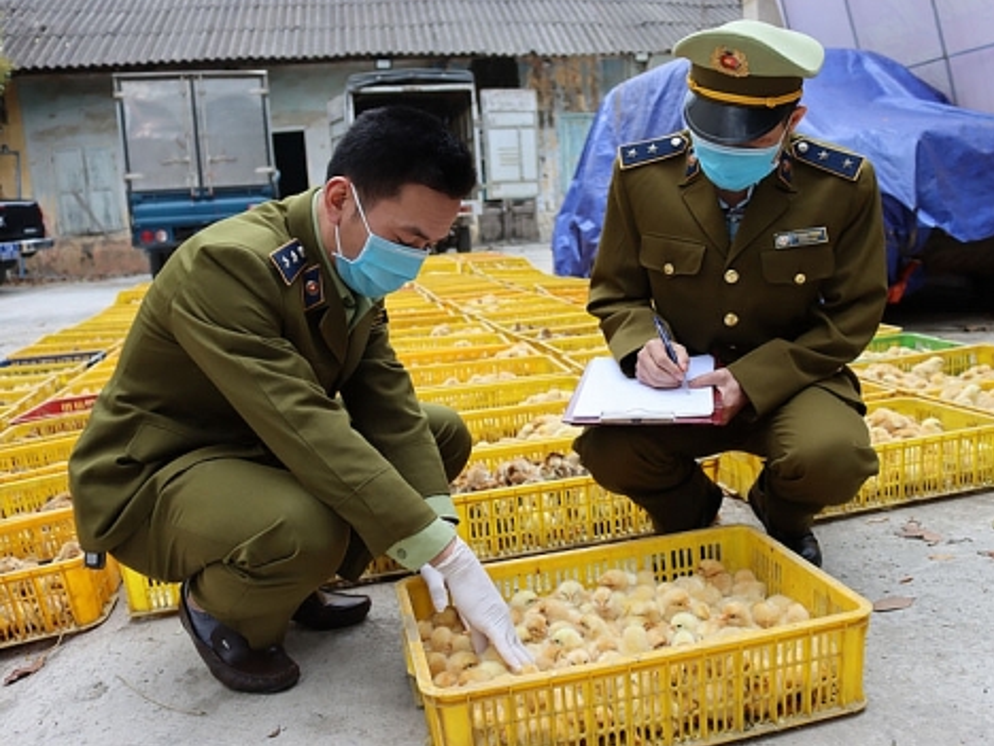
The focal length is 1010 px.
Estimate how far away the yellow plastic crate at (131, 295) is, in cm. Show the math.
Edge pixels: (114, 303), (148, 289)
Actual span ≈ 29.7 cm
Apparent span = √((148 − 114)² + (303 − 289)²) = 37 px
Distance = focal length × actual span / apparent span = 1010 × 29.7 / 37 = 810.7 cm
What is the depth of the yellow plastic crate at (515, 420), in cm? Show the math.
Edge pixels: (461, 418), (566, 405)
Actual span ≈ 38.9 cm
Apparent span = √((566 − 461)² + (418 − 405)²) = 106 px
Distance = focal length × actual span / apparent span = 1010 × 38.9 / 106 = 370.7 cm
